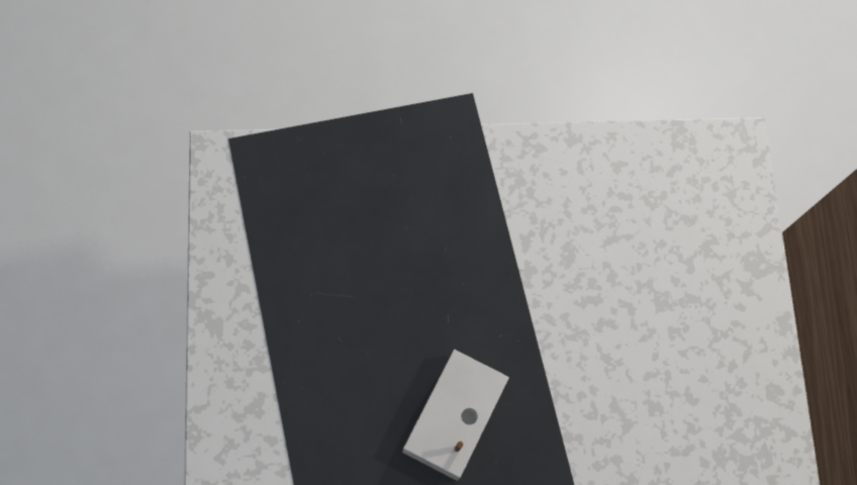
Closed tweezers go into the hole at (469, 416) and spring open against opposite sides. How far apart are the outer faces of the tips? ~0.6 inches
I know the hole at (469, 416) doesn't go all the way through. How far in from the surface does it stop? ~0.6 inches
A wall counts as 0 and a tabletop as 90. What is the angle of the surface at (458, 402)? ~90 deg
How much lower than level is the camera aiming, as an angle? ~73 deg
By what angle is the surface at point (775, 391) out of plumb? ~90 deg
